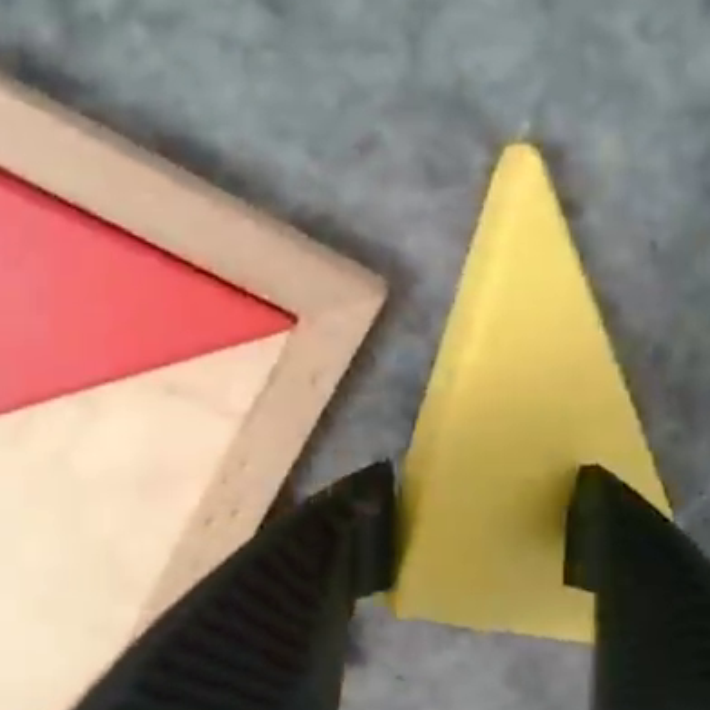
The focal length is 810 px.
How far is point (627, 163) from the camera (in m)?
0.119
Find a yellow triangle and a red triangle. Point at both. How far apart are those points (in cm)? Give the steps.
Yellow triangle: at (526, 401), depth ~ 12.2 cm
Red triangle: at (19, 301), depth ~ 11.0 cm
Offset in the image plane ~ 7.0 cm
Depth offset = 12.2 - 11.0 = 1.2 cm
Total distance = sqrt(offset in the image plane**2 + depth offset**2) = sqrt(7.0**2 + 1.2**2) = 7.1 cm
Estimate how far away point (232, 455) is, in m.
0.126
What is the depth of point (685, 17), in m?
0.114
